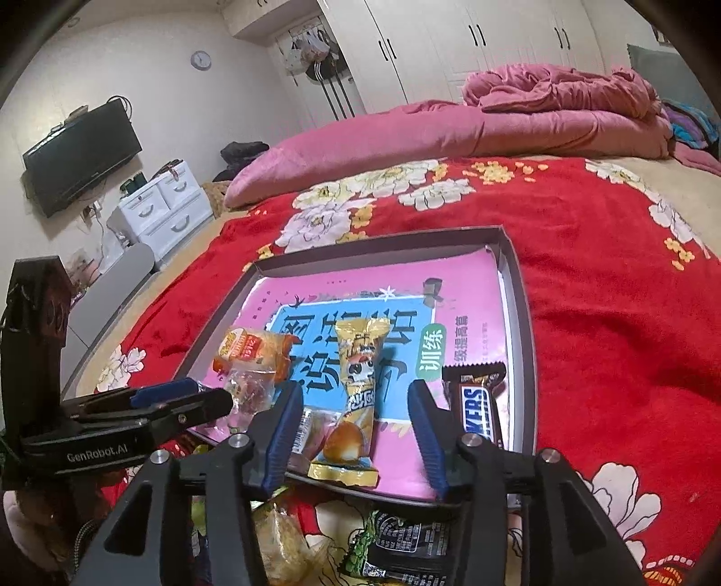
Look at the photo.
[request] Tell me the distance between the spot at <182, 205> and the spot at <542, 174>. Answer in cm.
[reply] Approximately 170.8 cm.
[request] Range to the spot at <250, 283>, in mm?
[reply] Approximately 339 mm.
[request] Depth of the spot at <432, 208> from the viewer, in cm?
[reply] Approximately 31.6 cm.
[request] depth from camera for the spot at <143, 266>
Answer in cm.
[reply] Approximately 108.3 cm.
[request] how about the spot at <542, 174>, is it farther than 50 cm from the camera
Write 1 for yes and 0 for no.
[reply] 0
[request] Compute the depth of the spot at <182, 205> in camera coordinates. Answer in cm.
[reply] Approximately 130.5 cm.
